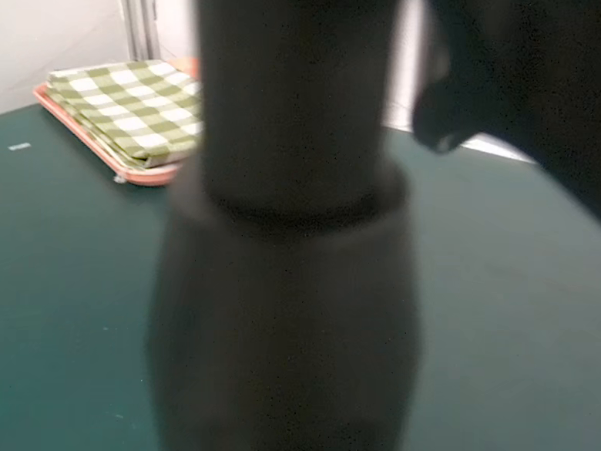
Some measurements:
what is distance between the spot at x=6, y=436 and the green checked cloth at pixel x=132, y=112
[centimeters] 38.8 cm
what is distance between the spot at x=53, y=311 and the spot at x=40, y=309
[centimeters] 0.9 cm
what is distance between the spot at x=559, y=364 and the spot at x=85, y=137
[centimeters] 43.5 cm
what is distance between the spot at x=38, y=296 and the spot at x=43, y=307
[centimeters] 1.3 cm
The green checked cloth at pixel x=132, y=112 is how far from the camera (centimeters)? 54.3 cm
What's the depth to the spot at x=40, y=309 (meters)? 0.290 m
